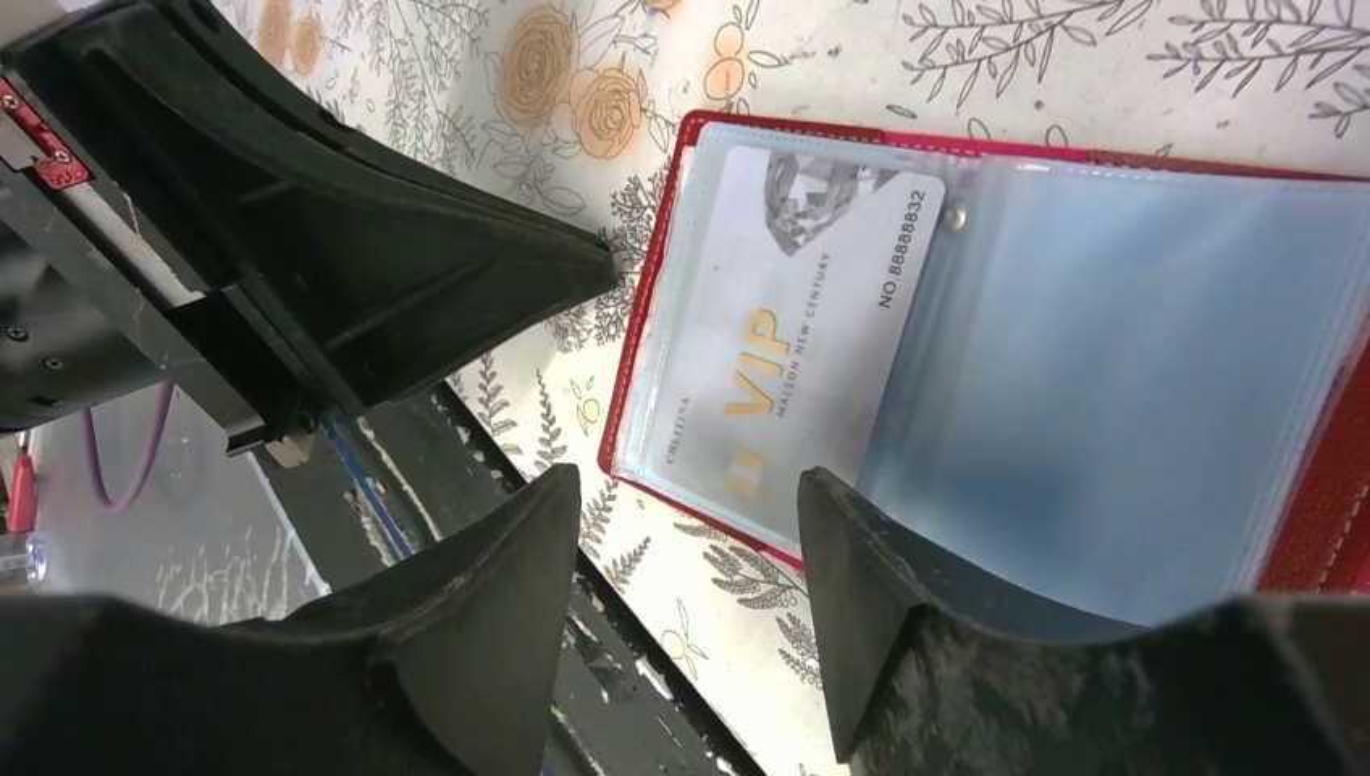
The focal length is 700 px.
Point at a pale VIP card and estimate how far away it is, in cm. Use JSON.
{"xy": [787, 330], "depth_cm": 16.3}
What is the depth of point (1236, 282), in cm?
11.3
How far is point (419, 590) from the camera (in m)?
0.080
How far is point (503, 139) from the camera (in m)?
0.241
